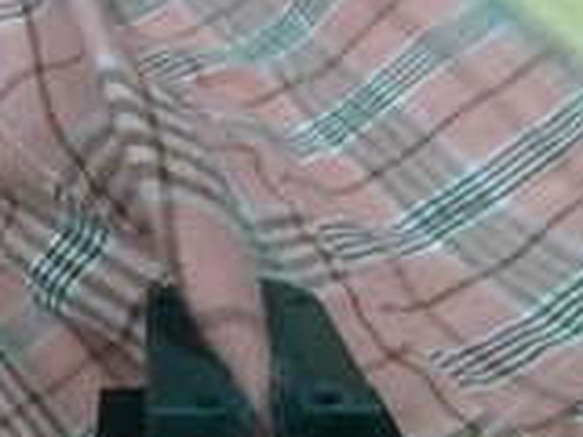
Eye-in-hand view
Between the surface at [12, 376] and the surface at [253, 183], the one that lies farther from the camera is the surface at [253, 183].
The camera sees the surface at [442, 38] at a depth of 220 mm.
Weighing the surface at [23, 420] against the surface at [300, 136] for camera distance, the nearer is the surface at [23, 420].
